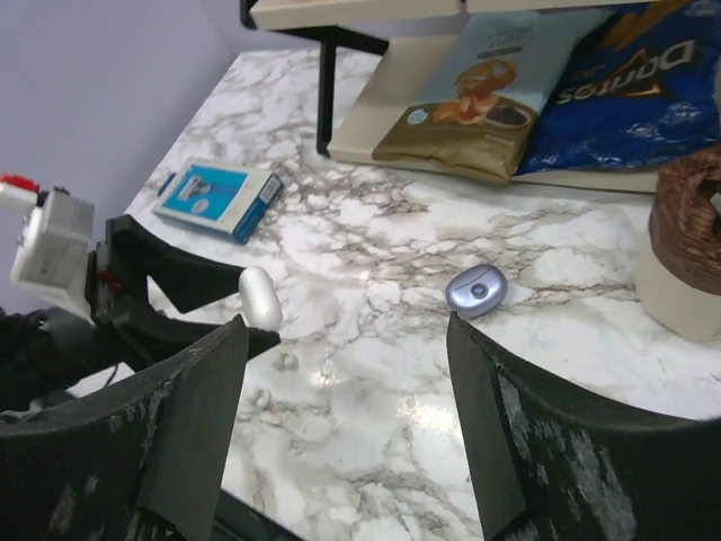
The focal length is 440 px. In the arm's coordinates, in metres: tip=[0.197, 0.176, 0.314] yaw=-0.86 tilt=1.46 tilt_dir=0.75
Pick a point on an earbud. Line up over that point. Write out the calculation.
Earbud: pixel (256, 287)
Spot straight below the gripper: (473, 470)
Offset right in the image ≈ -0.137 m
Offset up in the image ≈ 0.124 m
Image right, in the arm's axes = (cos(yaw), sin(yaw)) = (cos(-0.86), sin(-0.86)) = (0.652, -0.758)
Image up, in the arm's axes = (-sin(yaw), cos(yaw)) = (0.758, 0.652)
Move = offset right × image right + offset up × image up = -0.137 × (0.652, -0.758) + 0.124 × (0.758, 0.652) = (0.005, 0.185) m
Target = tip + move = (0.197, 0.176) + (0.005, 0.185) = (0.202, 0.361) m
Length of the move = √(0.005² + 0.185²) = 0.185 m
Lined up before moving (within 0.02 m)? 0.185 ≥ 0.02, so no
